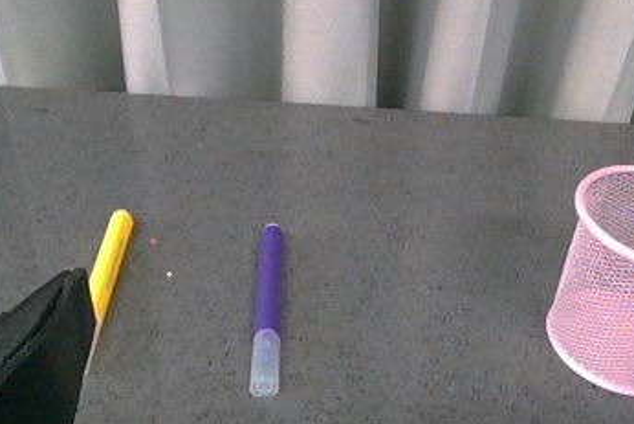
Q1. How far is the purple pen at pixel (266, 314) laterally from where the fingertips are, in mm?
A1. Left by 34 millimeters

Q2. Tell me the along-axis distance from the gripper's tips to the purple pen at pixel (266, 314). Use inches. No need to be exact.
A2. 10 inches

